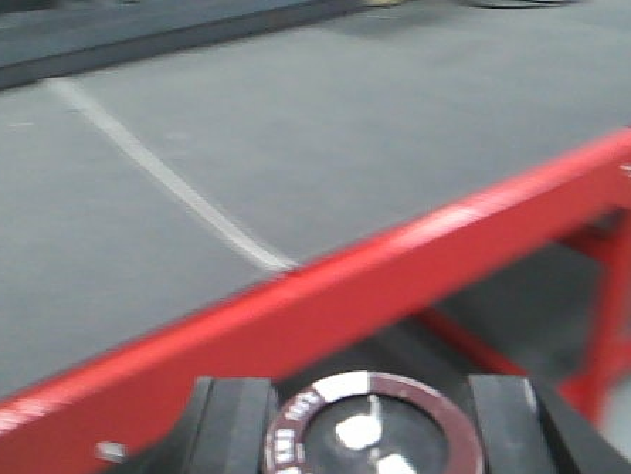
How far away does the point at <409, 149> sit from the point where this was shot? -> 0.973 metres
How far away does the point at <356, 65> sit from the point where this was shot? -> 1.331 metres
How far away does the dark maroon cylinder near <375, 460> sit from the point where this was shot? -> 0.096 metres
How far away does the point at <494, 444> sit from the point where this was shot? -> 0.096 metres
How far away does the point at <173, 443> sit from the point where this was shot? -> 0.100 metres
